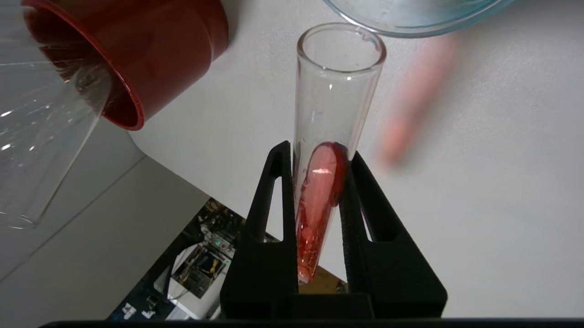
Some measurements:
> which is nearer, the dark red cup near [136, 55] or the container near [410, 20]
The container.
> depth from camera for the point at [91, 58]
181 mm.
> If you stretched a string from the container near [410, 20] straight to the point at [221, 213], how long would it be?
2925 mm.
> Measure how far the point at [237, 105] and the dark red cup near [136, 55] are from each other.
122 mm.
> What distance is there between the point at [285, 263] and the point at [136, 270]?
795 mm.
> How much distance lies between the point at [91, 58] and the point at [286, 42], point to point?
122 mm.
